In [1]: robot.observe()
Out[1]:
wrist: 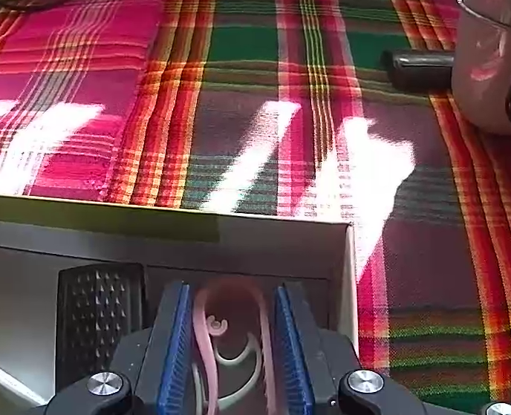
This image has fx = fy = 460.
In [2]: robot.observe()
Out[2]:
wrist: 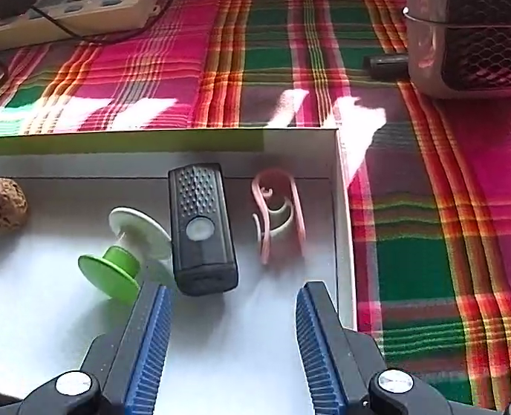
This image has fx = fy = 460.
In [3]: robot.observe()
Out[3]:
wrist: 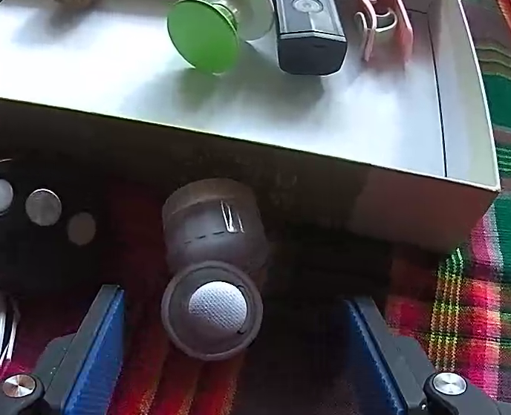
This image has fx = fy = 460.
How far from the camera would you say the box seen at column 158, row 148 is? 0.123 metres
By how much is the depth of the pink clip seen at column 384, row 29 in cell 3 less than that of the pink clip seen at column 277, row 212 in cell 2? 0.033 metres
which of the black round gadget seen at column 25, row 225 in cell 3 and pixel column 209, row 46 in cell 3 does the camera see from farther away pixel column 209, row 46 in cell 3
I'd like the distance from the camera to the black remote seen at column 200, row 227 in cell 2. 0.202 metres
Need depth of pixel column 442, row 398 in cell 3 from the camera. 0.075 metres
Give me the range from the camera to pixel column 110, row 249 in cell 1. 0.145 metres
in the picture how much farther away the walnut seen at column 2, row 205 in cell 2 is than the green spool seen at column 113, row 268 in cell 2 0.041 metres
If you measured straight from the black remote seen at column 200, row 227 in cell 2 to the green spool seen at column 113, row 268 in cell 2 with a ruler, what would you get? 0.044 metres
